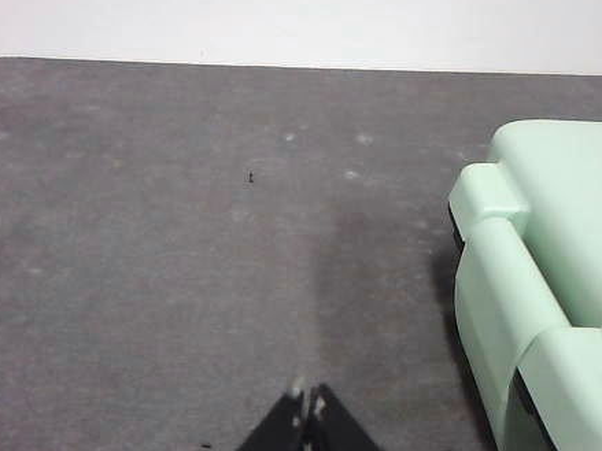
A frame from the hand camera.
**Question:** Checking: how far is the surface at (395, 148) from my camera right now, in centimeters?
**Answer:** 51

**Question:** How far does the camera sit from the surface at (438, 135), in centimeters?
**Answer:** 54

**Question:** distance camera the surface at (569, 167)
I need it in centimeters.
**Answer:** 28

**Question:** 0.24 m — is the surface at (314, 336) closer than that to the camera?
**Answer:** nope

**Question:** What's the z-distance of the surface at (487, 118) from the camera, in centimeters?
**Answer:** 58

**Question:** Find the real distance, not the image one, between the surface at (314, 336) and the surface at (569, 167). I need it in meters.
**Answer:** 0.14

